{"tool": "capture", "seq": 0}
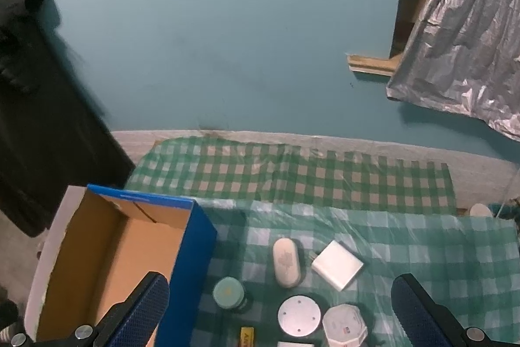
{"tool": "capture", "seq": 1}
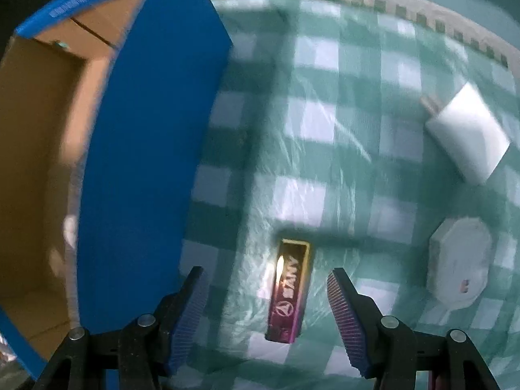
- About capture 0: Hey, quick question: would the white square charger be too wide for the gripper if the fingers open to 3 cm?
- Yes.
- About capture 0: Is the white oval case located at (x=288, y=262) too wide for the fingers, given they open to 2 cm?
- Yes.
